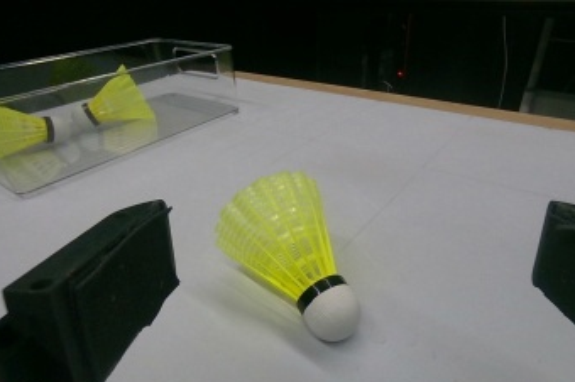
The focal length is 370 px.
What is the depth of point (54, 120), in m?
0.292
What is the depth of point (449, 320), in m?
0.184
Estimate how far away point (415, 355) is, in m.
0.167
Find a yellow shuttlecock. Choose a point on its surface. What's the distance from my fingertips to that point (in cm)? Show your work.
Where the fingertips would meet: pixel (351, 224), depth ≈ 11.2 cm
Yellow shuttlecock: pixel (16, 130), depth ≈ 27.5 cm
Ahead = object depth − fingertip depth = 27.5 − 11.2 = 16.3 cm
Right of the fingertips ≈ -24.0 cm
Down from the fingertips ≈ -6.1 cm
Total distance = √(ahead² + right² + down²) = √(16.3² + (-24.0)² + (-6.1)²) = 29.6 cm
